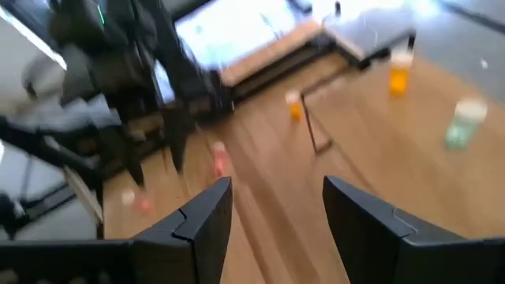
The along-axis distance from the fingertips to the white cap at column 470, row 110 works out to 167 mm.
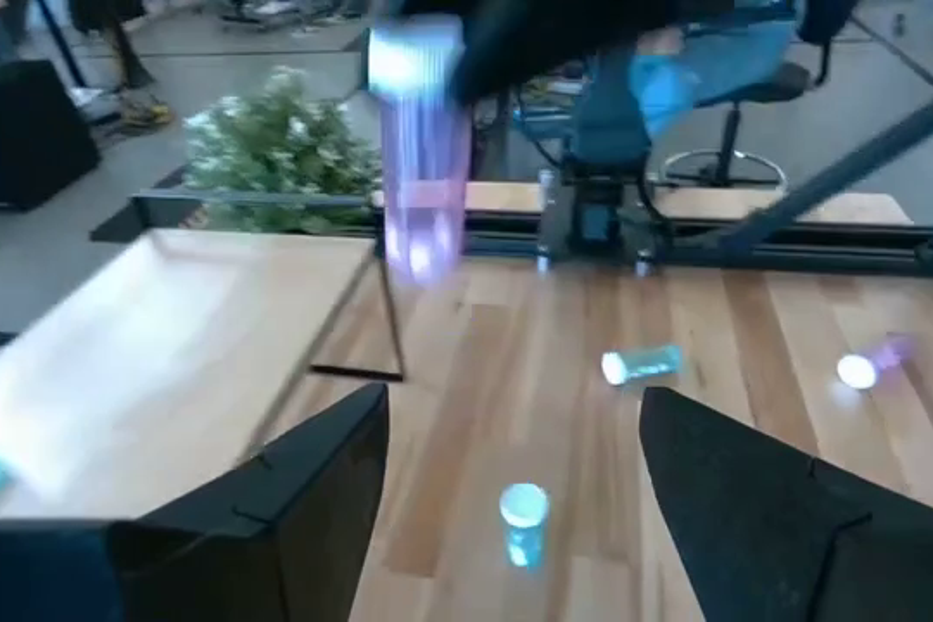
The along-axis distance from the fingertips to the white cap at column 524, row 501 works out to 182 mm.
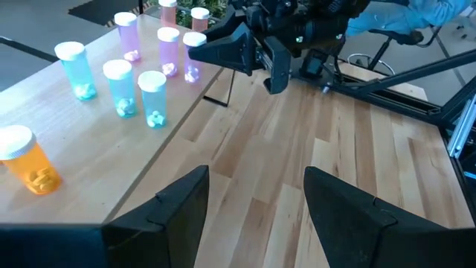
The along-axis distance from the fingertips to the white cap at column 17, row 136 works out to 63 mm.
